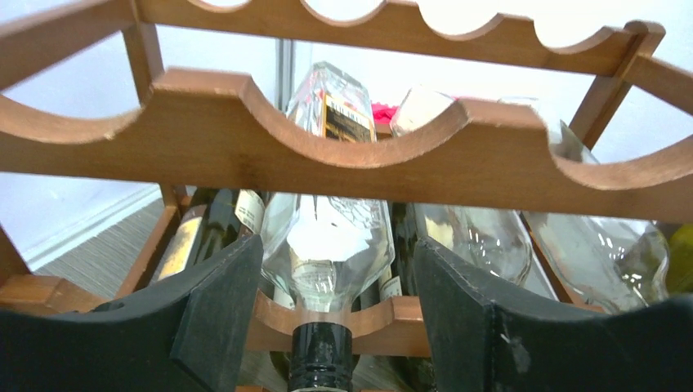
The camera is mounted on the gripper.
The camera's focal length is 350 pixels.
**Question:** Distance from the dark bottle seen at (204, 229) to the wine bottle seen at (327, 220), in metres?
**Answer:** 0.155 metres

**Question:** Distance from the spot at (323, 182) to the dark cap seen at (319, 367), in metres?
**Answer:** 0.083 metres

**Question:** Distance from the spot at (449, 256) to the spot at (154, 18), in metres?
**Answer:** 0.285 metres

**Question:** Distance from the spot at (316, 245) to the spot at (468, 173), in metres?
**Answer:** 0.095 metres

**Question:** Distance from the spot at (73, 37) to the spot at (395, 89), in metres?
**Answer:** 0.519 metres

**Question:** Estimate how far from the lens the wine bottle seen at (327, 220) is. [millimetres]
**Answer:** 196 millimetres

